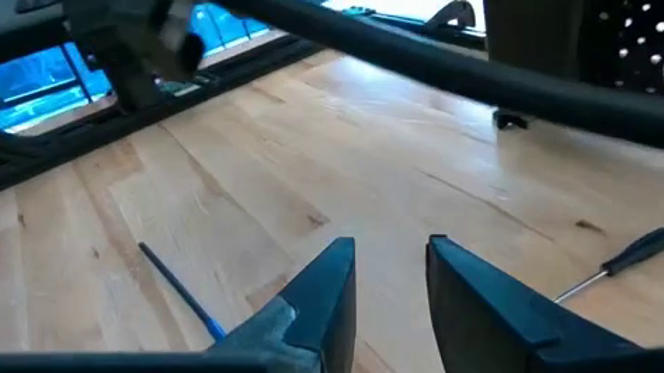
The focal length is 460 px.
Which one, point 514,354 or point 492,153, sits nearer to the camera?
point 514,354

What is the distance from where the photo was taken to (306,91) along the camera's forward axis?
0.569 meters

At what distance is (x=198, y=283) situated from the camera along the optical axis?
13.00 inches

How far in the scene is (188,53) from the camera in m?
0.229

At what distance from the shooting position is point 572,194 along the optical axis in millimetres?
320

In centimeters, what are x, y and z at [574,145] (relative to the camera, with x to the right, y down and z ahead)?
(20.1, -3.4, 36.5)

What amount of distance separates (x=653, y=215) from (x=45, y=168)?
1.975ft

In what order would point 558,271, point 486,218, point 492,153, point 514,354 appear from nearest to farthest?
point 514,354
point 558,271
point 486,218
point 492,153

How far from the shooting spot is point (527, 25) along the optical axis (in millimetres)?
312

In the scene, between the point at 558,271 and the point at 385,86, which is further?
the point at 385,86

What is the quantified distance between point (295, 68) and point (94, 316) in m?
0.429

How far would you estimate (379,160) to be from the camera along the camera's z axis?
41.0 centimetres

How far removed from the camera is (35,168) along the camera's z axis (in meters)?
0.534

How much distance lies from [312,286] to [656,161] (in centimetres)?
35.2

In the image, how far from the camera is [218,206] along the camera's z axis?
1.328 feet

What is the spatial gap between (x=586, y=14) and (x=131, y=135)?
508 mm

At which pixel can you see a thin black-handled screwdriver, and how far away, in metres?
(616, 261), 0.261 metres

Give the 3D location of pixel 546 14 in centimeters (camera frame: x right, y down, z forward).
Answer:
(14.5, -11.6, 29.5)
